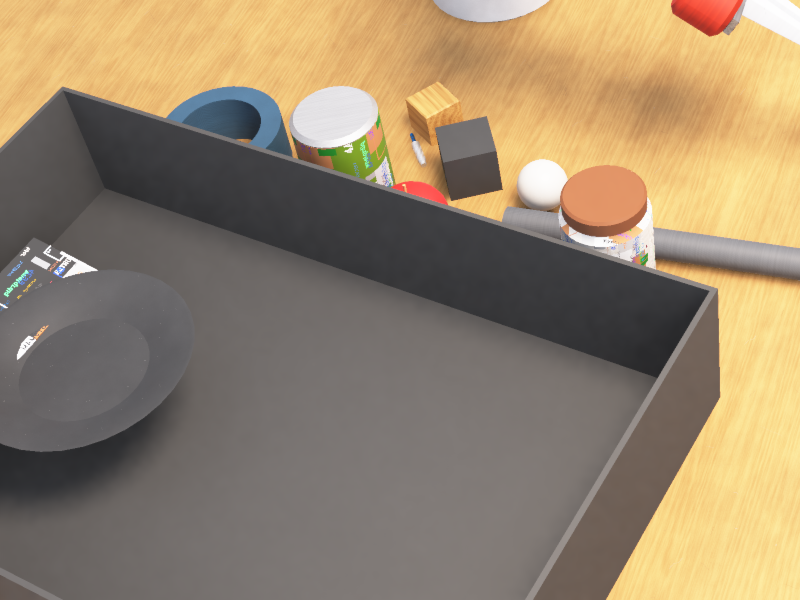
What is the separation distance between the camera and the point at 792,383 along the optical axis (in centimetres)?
113.1

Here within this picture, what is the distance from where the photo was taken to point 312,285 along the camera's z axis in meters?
1.274

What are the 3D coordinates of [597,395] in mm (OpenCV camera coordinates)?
(147, 71, 1150)

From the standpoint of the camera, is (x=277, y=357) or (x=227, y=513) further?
(x=277, y=357)

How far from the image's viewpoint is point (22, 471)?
1193 millimetres

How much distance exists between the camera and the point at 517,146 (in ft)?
4.428

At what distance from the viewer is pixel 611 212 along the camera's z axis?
1.086m

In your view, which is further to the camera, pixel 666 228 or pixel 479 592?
pixel 666 228

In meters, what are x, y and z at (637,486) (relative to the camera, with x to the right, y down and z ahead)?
(0.158, 0.124, 1.022)

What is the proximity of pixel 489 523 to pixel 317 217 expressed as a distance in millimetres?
302

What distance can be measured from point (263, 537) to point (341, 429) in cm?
10.6

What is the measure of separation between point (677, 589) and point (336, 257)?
40.8 cm

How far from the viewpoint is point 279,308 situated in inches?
49.73

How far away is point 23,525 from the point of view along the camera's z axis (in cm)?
115.8

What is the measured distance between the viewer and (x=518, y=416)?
1.149m

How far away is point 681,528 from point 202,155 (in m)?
0.496

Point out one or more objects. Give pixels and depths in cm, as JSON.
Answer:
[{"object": "block", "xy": [469, 158], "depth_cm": 128.5}, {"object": "plate", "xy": [90, 358], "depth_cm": 117.6}]

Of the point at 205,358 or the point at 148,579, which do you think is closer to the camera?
the point at 148,579
